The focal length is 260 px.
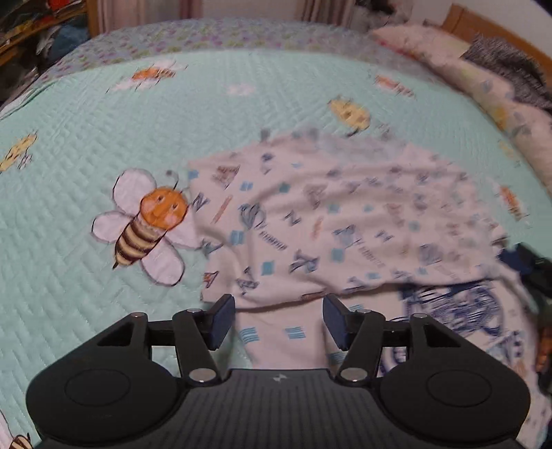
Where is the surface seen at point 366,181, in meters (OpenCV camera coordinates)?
(0.099, -0.063, 0.273)

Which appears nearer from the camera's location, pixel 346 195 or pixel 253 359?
pixel 253 359

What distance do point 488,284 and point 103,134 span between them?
1.735ft

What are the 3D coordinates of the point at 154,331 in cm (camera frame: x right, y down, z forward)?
(-4.7, 3.5, 8.5)

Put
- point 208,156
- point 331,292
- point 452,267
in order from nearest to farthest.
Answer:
point 331,292
point 452,267
point 208,156

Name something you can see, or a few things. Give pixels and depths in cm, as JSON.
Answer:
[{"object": "letter-print garment", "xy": [330, 221], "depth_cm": 23.0}, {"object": "mint quilted bedspread", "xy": [68, 144], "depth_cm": 25.9}, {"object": "stitched bee", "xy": [149, 221], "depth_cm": 21.1}]

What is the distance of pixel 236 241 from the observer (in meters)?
0.211

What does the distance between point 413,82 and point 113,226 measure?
85.3 centimetres

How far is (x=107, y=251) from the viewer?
7.37 inches

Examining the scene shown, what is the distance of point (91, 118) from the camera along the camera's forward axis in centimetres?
29.8

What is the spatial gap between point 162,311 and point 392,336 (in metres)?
0.154

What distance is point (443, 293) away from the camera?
206mm

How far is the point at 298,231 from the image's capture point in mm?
218

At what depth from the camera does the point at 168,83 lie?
379 millimetres

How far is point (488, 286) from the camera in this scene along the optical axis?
218 millimetres

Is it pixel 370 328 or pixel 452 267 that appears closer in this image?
pixel 370 328

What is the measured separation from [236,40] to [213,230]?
73.2 cm

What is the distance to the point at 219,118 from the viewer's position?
12.56 inches
